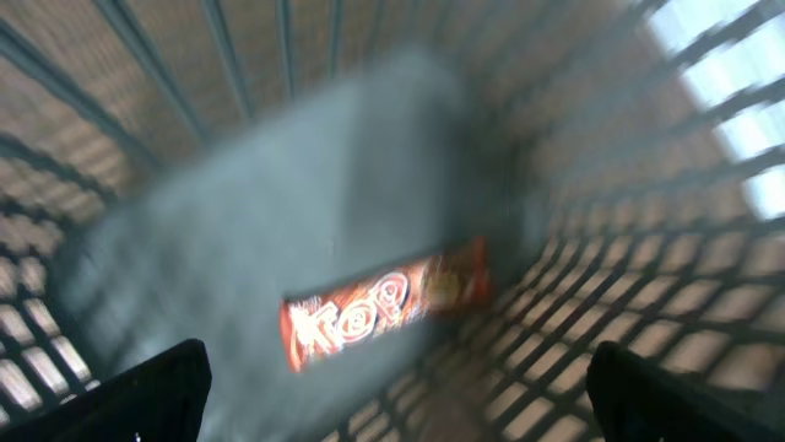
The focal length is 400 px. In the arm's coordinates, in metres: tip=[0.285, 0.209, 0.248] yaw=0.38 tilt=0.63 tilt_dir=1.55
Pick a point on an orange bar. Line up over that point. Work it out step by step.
Orange bar: at (386, 305)
Spot straight below the gripper: (314, 298)
Error right in the picture ≈ 0.057 m
Error up in the picture ≈ -0.006 m
Picture right, in the arm's axes = (cos(yaw), sin(yaw)) = (cos(0.38), sin(0.38)) = (0.929, 0.371)
Picture up, in the arm's axes = (-sin(yaw), cos(yaw)) = (-0.371, 0.929)
Move = error right · picture right + error up · picture up = 0.057 · (0.929, 0.371) + (-0.006) · (-0.371, 0.929) = (0.055, 0.016) m
Target = tip + move = (0.285, 0.209) + (0.055, 0.016) = (0.340, 0.225) m
Distance to move = √(0.055² + 0.016²) = 0.057 m
Lined up before moving (within 0.02 m)? 0.057 ≥ 0.02, so no
